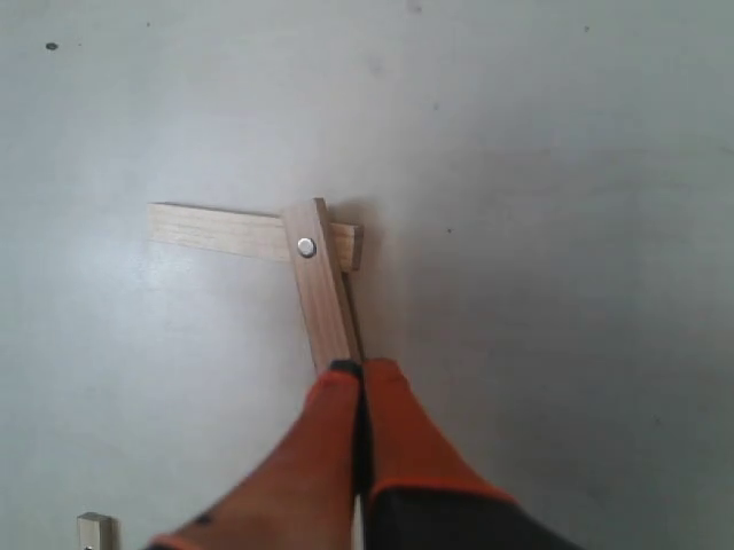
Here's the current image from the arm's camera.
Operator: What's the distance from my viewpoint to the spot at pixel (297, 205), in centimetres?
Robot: 21.4 centimetres.
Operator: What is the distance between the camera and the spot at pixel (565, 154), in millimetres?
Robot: 184 millimetres.
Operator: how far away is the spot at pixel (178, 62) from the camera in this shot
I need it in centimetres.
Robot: 26.1 centimetres.
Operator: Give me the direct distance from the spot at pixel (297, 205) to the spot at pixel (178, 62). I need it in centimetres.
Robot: 10.3 centimetres.
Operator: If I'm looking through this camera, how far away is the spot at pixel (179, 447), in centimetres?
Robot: 26.3 centimetres.
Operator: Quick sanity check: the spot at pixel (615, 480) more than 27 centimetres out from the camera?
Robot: No.
